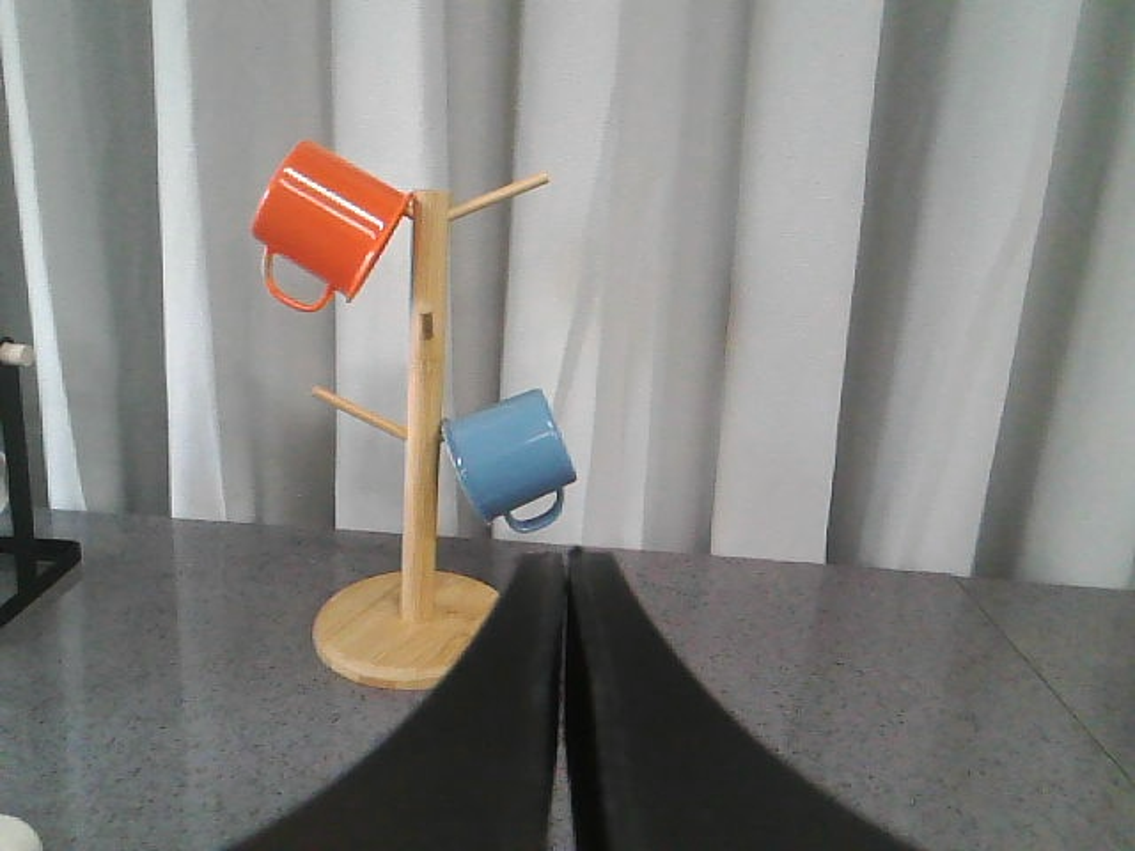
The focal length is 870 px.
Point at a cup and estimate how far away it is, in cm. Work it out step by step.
Pixel: (328, 213)
Edges: (261, 203), (373, 262)
Size in the image = sqrt((373 - 261)^2 + (262 - 203)^2) = 127 px
Physical size: about 6.8 cm
Distance from the camera = focal length * physical size / size in the image = 870 * 6.8 / 127 = 46.6 cm
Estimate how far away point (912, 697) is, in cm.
55.8
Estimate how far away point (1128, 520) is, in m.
0.71
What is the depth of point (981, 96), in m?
0.62
